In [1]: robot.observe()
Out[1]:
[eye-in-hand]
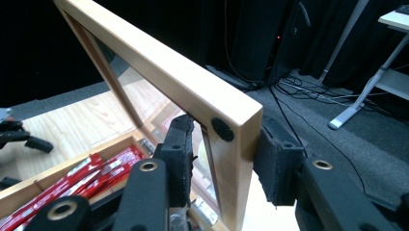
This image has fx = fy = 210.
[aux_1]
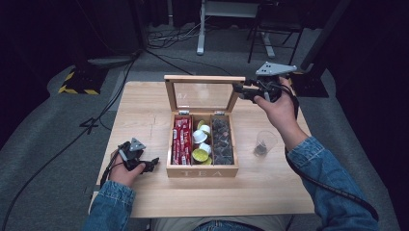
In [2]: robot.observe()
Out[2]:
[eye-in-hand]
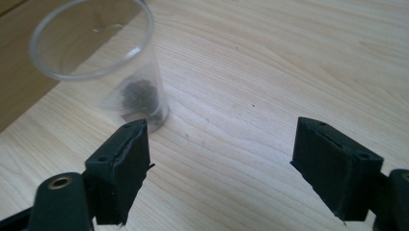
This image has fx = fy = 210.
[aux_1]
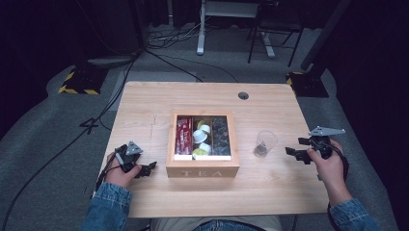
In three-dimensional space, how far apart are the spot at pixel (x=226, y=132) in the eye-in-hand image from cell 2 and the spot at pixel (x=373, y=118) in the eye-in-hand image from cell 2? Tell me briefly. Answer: approx 13.1 centimetres
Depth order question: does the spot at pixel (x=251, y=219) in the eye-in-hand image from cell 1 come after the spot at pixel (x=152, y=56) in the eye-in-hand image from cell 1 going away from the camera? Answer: Yes
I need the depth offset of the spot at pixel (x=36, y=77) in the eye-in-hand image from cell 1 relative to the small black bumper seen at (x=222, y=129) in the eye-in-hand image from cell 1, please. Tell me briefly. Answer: 113.1 centimetres behind.
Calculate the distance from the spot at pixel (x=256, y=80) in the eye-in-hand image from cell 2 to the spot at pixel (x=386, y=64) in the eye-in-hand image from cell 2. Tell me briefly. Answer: Just about 13.3 centimetres.
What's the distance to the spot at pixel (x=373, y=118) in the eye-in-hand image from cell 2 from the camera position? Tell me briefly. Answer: I'd say 18.4 centimetres.
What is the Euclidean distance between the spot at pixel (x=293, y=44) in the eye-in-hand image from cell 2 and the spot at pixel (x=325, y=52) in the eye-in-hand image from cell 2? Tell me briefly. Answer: About 3.4 centimetres.
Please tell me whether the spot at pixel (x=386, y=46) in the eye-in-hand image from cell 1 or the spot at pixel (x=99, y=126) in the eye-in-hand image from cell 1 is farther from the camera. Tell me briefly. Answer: The more distant is the spot at pixel (x=386, y=46) in the eye-in-hand image from cell 1.
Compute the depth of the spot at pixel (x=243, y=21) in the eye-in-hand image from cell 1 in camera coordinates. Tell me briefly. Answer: I'd estimate 147.2 centimetres.
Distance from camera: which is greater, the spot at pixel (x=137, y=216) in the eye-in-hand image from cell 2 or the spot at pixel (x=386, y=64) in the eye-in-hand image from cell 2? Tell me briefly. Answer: Probably the spot at pixel (x=386, y=64) in the eye-in-hand image from cell 2.
